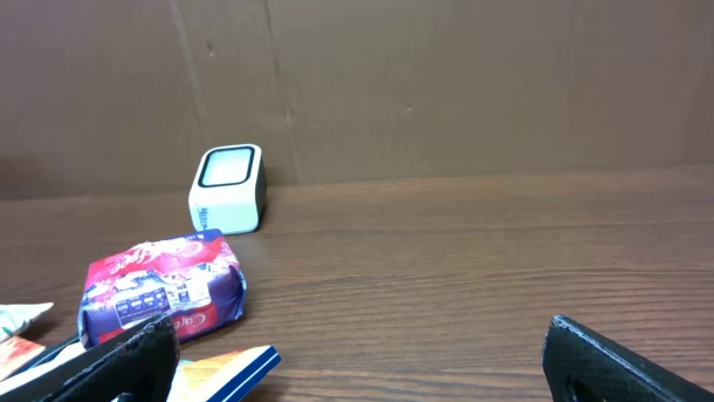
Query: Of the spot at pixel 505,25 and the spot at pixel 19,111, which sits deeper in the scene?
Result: The spot at pixel 19,111
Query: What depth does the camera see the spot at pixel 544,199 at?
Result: 0.523m
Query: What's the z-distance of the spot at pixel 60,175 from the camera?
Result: 0.693m
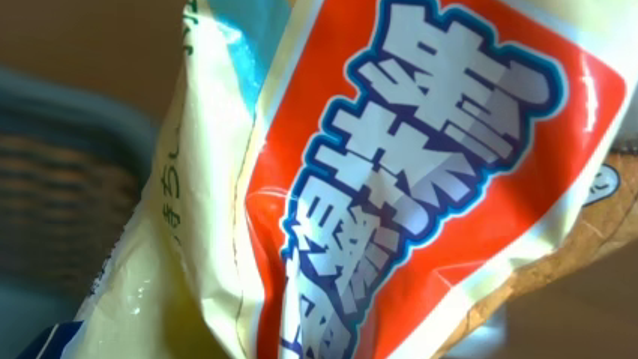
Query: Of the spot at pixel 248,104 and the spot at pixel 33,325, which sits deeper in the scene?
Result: The spot at pixel 33,325
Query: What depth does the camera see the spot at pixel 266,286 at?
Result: 0.074m
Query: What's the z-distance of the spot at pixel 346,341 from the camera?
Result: 0.071m
